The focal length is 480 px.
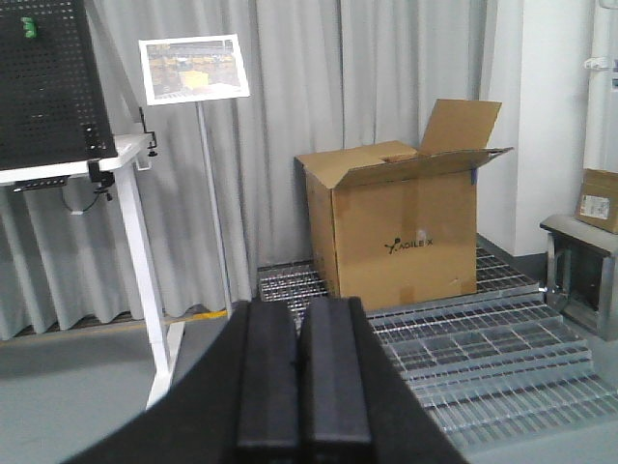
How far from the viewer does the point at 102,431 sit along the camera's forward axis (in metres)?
1.435

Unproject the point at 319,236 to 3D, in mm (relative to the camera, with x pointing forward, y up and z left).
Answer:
(1813, -100, -77)

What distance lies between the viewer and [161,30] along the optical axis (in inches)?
71.68

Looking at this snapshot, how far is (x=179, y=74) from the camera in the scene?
141.3 cm

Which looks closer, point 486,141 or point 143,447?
point 143,447

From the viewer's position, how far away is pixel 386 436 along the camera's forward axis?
7.1cm

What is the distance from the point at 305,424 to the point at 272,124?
200.3 cm

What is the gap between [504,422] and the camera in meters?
1.368

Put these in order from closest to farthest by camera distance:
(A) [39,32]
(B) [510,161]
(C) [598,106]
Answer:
(A) [39,32]
(C) [598,106]
(B) [510,161]

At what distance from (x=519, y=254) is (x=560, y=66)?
2.713 feet

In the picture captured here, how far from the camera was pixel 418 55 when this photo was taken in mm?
1982

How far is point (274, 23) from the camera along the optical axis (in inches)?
75.84

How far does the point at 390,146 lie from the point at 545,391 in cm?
109.1

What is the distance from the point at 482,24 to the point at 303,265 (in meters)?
1.248

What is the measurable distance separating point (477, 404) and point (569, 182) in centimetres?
116.4

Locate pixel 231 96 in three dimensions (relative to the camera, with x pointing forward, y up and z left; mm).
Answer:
(1426, 340, 202)

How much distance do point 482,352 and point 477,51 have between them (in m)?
1.219

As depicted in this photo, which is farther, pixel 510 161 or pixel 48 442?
pixel 510 161

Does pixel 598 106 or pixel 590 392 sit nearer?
pixel 590 392

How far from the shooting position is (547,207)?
7.014 feet

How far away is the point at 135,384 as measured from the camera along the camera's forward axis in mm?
1701

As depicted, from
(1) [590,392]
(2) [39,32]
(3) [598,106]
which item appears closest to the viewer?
(2) [39,32]

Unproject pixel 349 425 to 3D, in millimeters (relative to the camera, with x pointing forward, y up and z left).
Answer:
(73, -33, -8)
